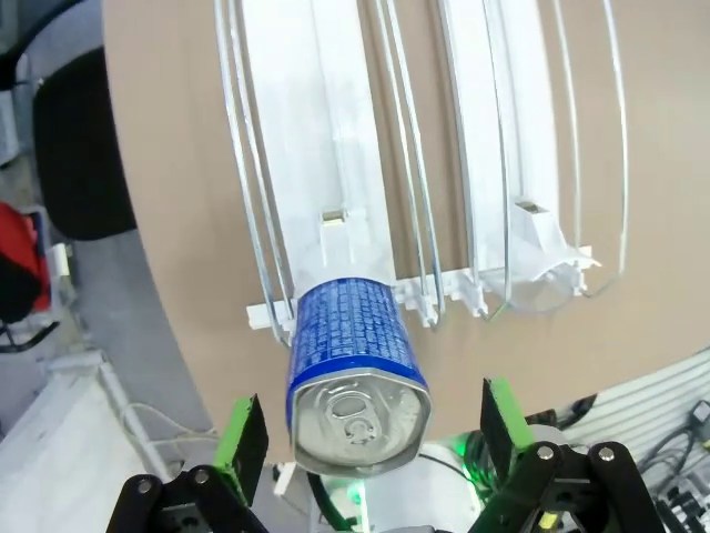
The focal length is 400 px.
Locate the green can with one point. No green can in view, so I can't say.
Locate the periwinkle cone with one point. I can't answer that: there isn't a periwinkle cone in the photo.
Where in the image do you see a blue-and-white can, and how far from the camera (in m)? (355, 355), 0.127 meters
